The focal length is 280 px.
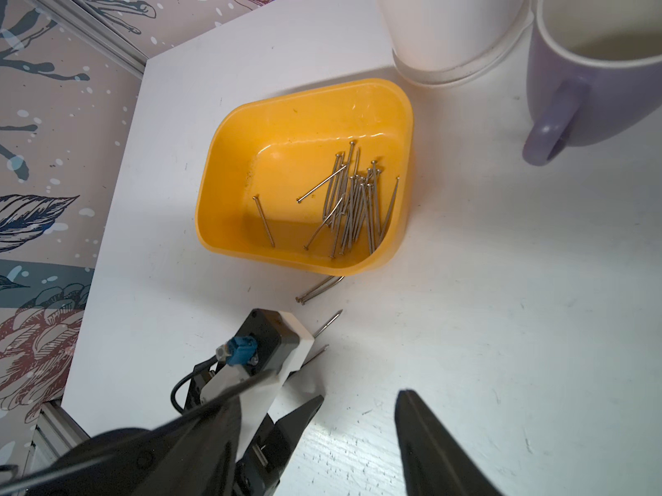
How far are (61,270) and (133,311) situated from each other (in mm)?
245

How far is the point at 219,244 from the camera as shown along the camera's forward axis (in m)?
0.317

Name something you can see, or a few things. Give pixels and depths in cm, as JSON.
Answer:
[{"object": "white cutlery holder", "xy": [451, 39], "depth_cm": 22.7}, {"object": "desktop", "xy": [519, 342], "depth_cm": 22.3}, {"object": "yellow storage box", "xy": [283, 151], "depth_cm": 36.0}, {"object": "purple mug", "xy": [605, 87], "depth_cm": 15.0}]

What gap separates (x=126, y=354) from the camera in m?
0.445

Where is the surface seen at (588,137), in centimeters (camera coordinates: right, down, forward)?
(17.7, -7.1, 20.1)

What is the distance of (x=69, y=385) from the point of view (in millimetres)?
510

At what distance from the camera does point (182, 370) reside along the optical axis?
0.379 m

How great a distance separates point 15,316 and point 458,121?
79.1cm

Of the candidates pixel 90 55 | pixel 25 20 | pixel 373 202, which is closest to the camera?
pixel 373 202

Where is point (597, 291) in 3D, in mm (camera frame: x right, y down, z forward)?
(188, 29, 209)

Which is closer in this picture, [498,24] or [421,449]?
[421,449]

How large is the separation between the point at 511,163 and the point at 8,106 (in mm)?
772

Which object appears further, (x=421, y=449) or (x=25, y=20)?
(x=25, y=20)

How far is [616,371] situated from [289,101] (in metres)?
0.334

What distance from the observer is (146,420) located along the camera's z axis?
1.300ft

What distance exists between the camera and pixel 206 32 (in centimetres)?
50.2

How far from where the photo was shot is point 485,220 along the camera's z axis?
247 mm

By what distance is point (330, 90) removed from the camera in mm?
261
